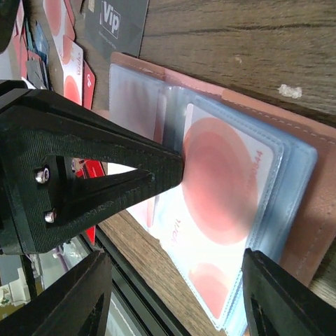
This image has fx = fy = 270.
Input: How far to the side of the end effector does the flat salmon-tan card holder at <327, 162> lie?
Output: 5 centimetres to the right.
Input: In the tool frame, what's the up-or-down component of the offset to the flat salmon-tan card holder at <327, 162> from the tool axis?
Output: Jog 4 centimetres up.
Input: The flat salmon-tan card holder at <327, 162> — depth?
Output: Approximately 8 centimetres.
